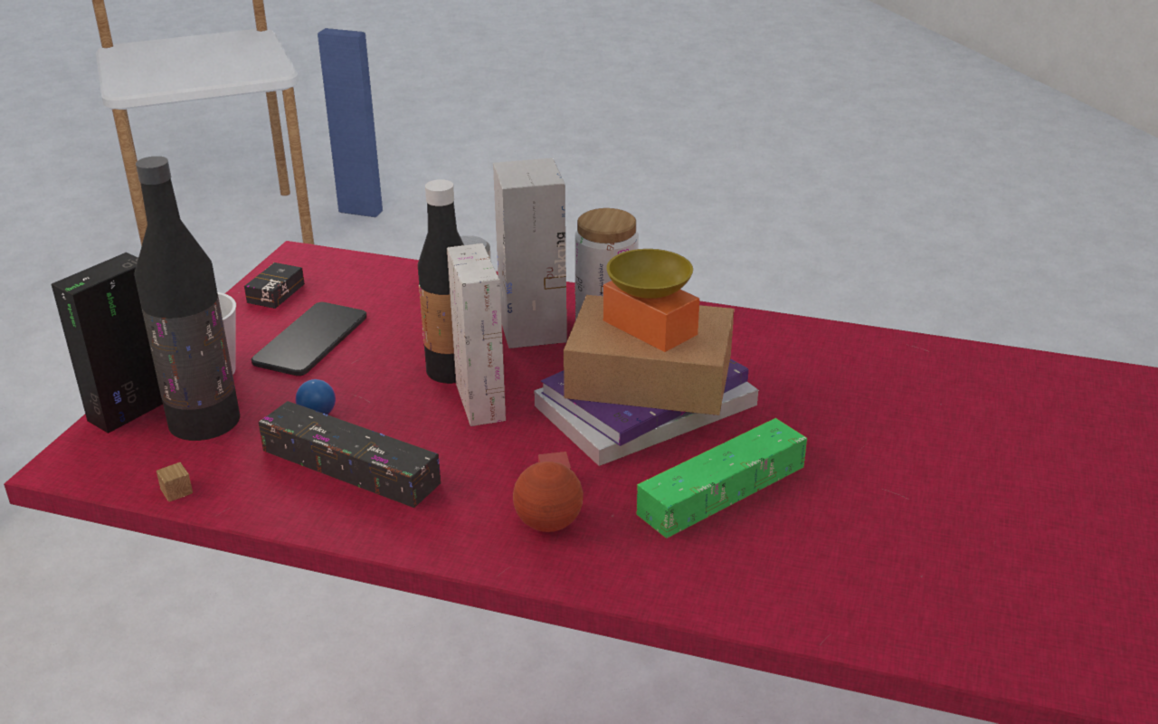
distance camera the phone located at x=308, y=338
1) 0.63 m
2) 0.96 m
3) 2.22 m
4) 1.46 m
4

The box located at x=274, y=285 or the block located at x=175, y=481: which one is farther away from the camera?
1) the block
2) the box
2

From the box located at x=274, y=285, how far is the spot at x=579, y=84?
1) 2.78 m
2) 0.51 m
3) 1.58 m
4) 0.90 m
1

Looking at this photo, what's the depth of the spot at x=528, y=338?
1) 13.12 m
2) 3.02 m
3) 6.29 m
4) 1.45 m
4

Under 10 m from the camera, the spot at x=579, y=84?
1) Yes
2) No
1

How far away does the spot at x=659, y=388 sit from the point where this was shot?
1) 4.22 m
2) 1.89 m
3) 1.26 m
4) 2.82 m
3

depth check: the spot at x=582, y=275 vs the spot at x=640, y=514, which is farther
1) the spot at x=640, y=514
2) the spot at x=582, y=275
2

Order the spot at x=87, y=41 and the spot at x=601, y=192 by distance to the camera: which is closest?
1) the spot at x=601, y=192
2) the spot at x=87, y=41
1

